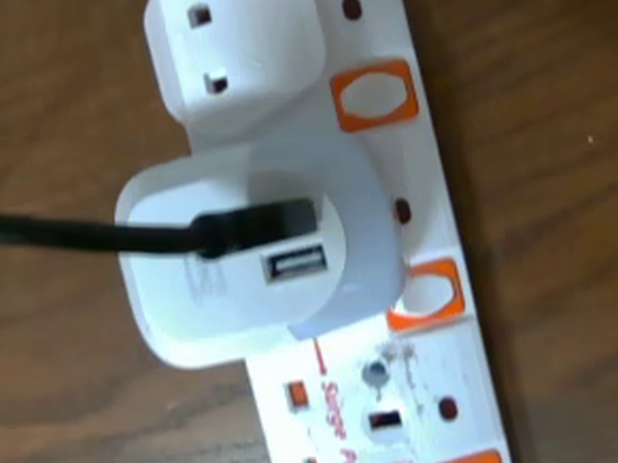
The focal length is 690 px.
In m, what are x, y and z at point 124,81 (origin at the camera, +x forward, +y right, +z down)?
(0.219, -0.059, -0.048)

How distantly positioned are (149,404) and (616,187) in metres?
0.159

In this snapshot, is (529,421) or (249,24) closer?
(249,24)

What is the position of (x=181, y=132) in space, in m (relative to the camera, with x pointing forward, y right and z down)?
(0.217, -0.040, -0.031)

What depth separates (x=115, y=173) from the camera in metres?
0.222

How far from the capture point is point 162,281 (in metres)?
0.160

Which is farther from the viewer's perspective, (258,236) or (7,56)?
(7,56)

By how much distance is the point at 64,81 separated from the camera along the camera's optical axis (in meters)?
0.223

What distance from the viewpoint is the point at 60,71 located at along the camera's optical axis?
0.223 meters

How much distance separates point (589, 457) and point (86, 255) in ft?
0.551

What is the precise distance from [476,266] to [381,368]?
44mm

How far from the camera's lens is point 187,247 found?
113 mm

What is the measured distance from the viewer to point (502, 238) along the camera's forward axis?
0.200 metres

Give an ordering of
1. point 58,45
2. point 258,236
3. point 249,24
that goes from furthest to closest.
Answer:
point 58,45, point 249,24, point 258,236

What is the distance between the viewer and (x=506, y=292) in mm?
201

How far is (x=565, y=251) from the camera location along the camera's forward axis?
0.197m

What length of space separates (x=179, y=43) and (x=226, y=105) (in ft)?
0.068

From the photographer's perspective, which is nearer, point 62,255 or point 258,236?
point 258,236

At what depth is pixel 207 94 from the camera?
0.184 meters

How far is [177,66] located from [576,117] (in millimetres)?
111

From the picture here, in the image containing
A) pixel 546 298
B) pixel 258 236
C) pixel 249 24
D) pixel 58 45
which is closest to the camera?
pixel 258 236

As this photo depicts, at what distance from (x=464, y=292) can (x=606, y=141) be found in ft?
0.193

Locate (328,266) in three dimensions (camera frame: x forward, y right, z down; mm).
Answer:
(150, 4, 8)
